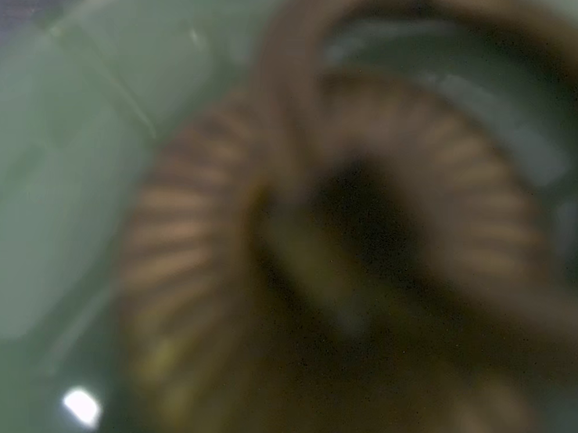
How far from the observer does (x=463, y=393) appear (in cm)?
9.9

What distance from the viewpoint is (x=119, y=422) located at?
9.7cm

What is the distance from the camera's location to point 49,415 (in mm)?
102

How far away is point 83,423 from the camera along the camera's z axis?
84 millimetres

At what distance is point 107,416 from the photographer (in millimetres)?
97

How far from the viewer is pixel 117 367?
0.103 m

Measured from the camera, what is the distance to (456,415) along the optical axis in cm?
9.7
